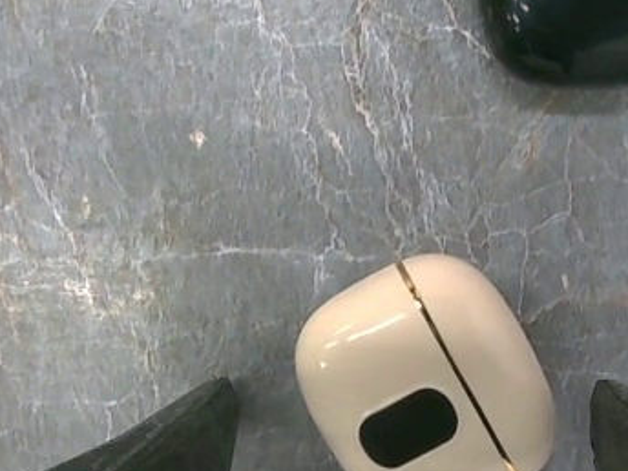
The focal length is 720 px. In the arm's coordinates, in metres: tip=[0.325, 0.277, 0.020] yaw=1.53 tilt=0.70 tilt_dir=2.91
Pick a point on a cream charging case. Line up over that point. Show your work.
Cream charging case: at (426, 389)
Spot straight below the gripper: (411, 407)
Gap right in the image ≈ 0.001 m
Gap up in the image ≈ 0.008 m
Image right, in the arm's axes = (cos(yaw), sin(yaw)) = (cos(1.53), sin(1.53)) = (0.041, 0.999)
Image up, in the arm's axes = (-sin(yaw), cos(yaw)) = (-0.999, 0.041)
Move = gap right × image right + gap up × image up = 0.001 × (0.041, 0.999) + 0.008 × (-0.999, 0.041) = (-0.008, 0.001) m
Goal = tip + move = (0.325, 0.277) + (-0.008, 0.001) = (0.317, 0.278) m
Length of the move = √((-0.008)² + 0.001²) = 0.008 m
Already lined up (within 0.02 m)? 0.008 < 0.02, so yes
